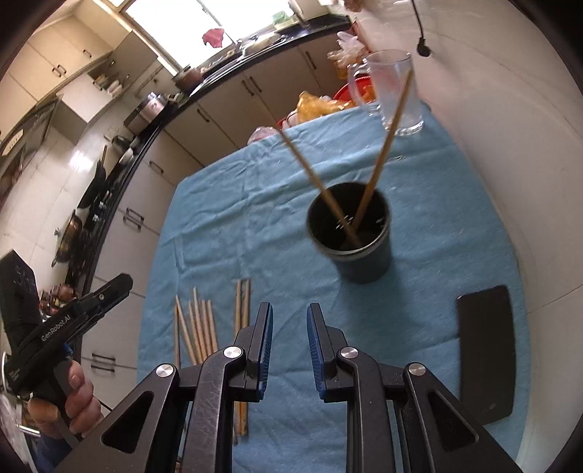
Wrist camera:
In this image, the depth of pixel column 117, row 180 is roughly 43.8 in.
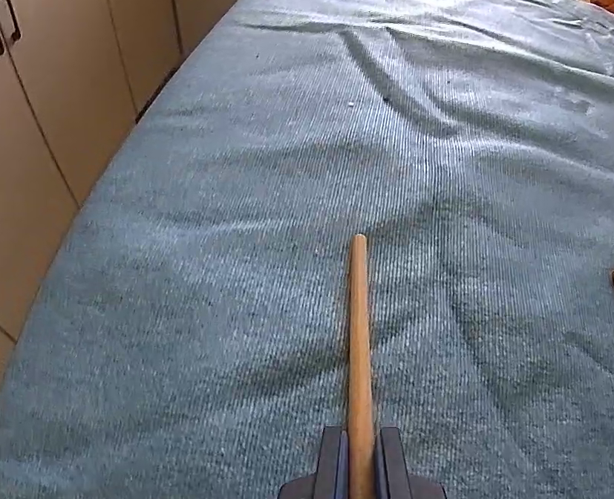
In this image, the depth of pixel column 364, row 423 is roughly 4.7 in.
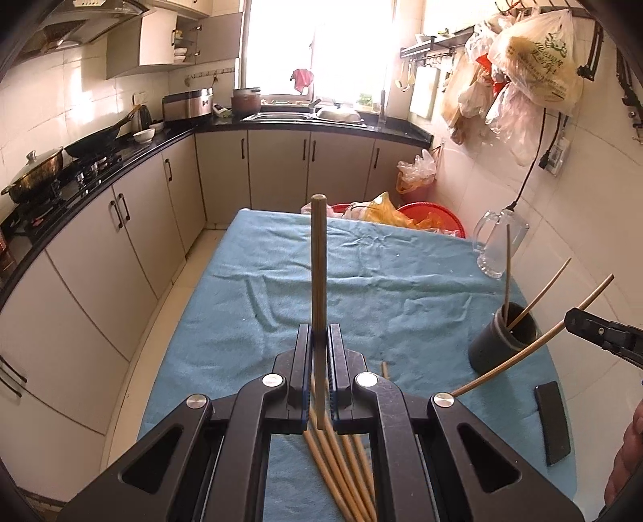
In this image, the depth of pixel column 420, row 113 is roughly 50.0 in.
